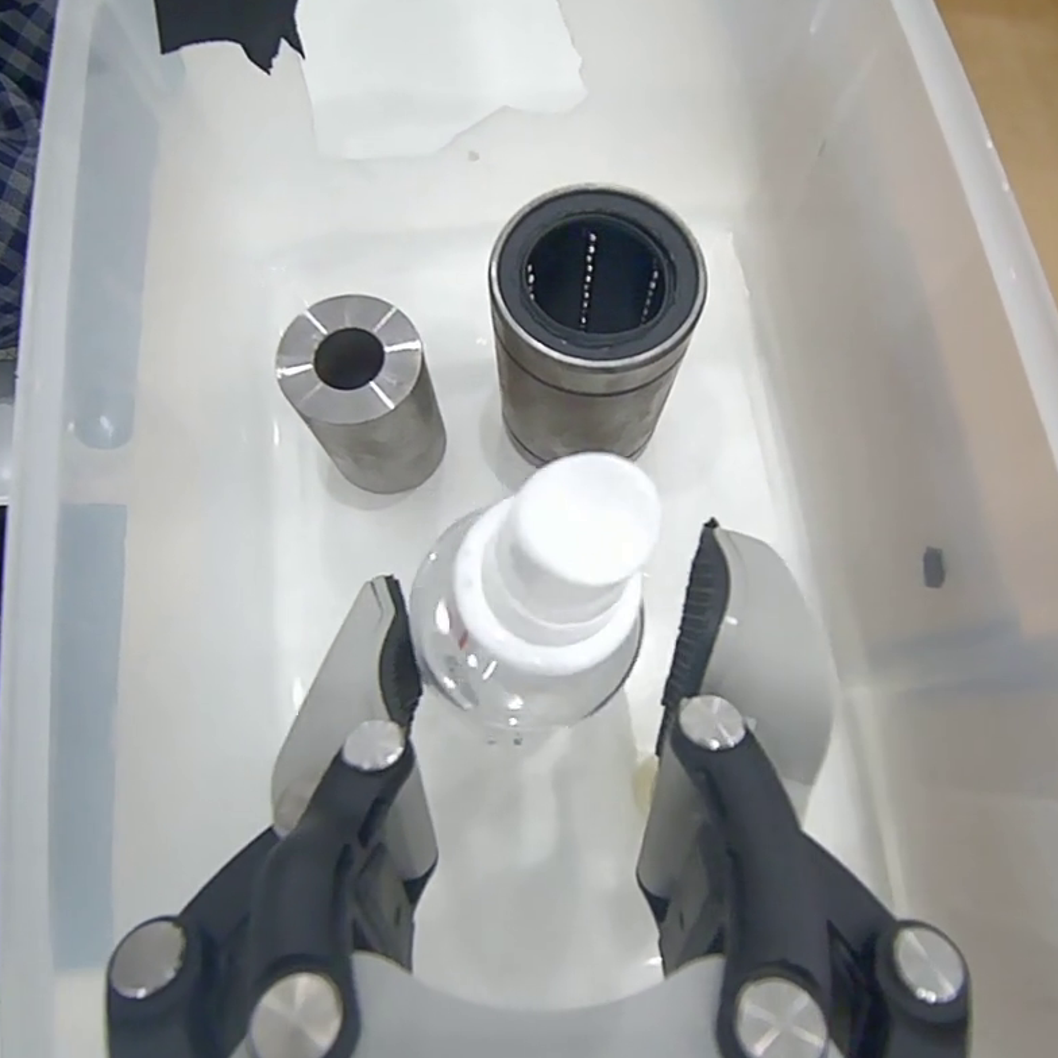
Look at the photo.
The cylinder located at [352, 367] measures 3.5 cm across.
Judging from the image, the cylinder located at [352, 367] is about 5.7 cm long.
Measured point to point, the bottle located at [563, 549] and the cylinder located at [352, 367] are 11.8 cm apart.
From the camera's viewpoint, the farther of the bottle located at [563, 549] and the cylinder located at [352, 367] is the cylinder.
